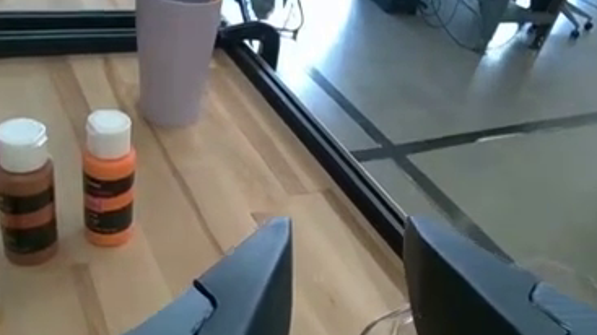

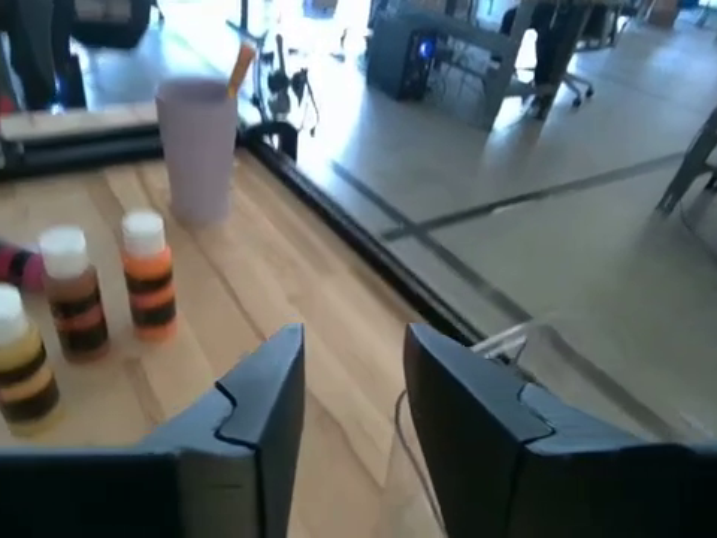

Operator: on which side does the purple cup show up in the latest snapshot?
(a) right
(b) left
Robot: (b) left
